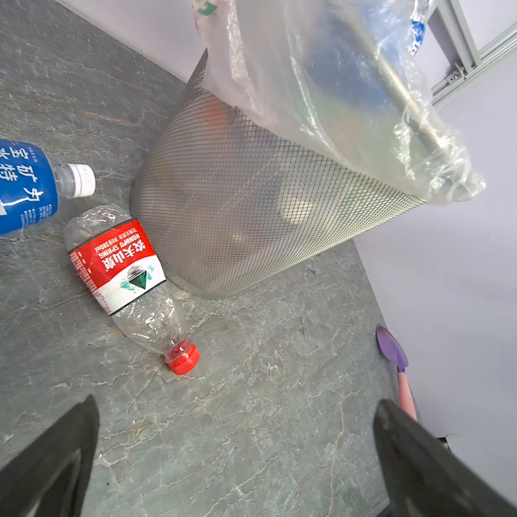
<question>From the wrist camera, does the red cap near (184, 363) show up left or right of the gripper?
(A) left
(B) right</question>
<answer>A</answer>
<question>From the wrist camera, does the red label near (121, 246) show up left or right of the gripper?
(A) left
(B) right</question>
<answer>A</answer>
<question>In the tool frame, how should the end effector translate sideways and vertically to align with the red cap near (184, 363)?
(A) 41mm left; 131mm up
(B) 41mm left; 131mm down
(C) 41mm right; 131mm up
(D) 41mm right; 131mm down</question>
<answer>B</answer>
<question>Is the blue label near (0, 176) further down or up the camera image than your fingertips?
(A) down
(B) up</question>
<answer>B</answer>
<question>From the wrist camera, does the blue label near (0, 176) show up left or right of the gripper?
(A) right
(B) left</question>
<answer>B</answer>
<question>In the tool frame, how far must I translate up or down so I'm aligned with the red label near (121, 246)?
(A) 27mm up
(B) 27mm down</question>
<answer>B</answer>
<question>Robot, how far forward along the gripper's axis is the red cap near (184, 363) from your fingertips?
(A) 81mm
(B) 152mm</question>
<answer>B</answer>
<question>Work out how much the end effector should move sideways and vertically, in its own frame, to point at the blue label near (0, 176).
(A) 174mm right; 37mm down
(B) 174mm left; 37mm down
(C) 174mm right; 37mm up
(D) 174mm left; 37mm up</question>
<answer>D</answer>
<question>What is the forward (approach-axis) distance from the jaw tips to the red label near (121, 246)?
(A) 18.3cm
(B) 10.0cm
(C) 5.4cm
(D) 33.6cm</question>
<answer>A</answer>
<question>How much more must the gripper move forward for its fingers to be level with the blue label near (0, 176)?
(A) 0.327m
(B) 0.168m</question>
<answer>B</answer>
